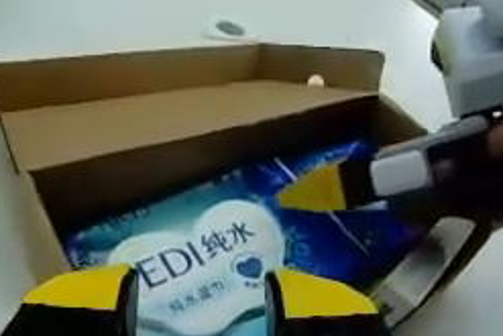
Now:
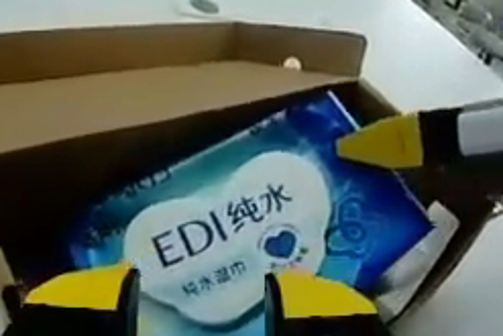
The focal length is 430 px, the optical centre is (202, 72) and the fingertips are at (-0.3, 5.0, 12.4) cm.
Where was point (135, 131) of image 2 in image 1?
[178, 144]
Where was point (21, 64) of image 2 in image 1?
[70, 86]
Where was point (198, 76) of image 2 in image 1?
[228, 95]
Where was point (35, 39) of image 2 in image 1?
[77, 64]
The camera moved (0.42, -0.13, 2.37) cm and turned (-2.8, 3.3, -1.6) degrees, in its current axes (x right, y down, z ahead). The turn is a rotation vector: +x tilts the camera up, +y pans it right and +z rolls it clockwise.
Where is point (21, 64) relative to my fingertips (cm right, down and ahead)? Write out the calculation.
In image 1: (70, 86)
Lens distortion: too large to triangulate
Estimated depth: about 31.0 cm
Right of the camera: about -14.0 cm
Down from the camera: about -0.6 cm
From the fingertips = (right, down, depth) - fingertips = (-14.0, -0.6, 31.0) - (-0.3, 5.0, 12.4) = (-13.7, -5.6, 18.6) cm
Between the fingers? no
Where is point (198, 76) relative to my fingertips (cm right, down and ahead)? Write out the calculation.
In image 1: (228, 95)
Lens distortion: small
Corrected for the turn = (228, 95) rotated by (2.8, -3.3, 1.6) degrees = (203, 74)
Parallax in x = 203 - 198 = 5 px, too small to triangulate
Estimated depth: about 34.3 cm
Right of the camera = (x - centre x) * depth / focal length = (198 - 202) * 34.3 / 430 = -0.3 cm
Down from the camera = (y - centre y) * depth / focal length = (76 - 72) * 34.3 / 430 = 0.3 cm
From the fingertips = (right, down, depth) - fingertips = (-0.3, 0.3, 34.3) - (-0.3, 5.0, 12.4) = (0.0, -4.7, 21.9) cm
Between the fingers? no
